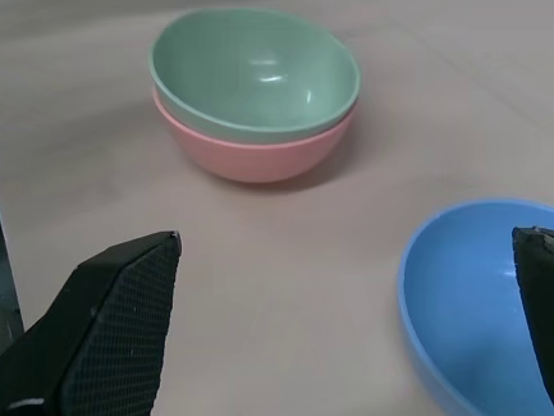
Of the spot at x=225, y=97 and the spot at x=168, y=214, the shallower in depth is the spot at x=168, y=214.
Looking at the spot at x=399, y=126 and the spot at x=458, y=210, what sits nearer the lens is the spot at x=458, y=210.
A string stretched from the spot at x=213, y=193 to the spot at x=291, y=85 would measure 11.0 cm.
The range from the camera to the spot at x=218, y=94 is 36.1 cm.
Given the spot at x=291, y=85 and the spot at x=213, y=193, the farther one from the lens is the spot at x=291, y=85.
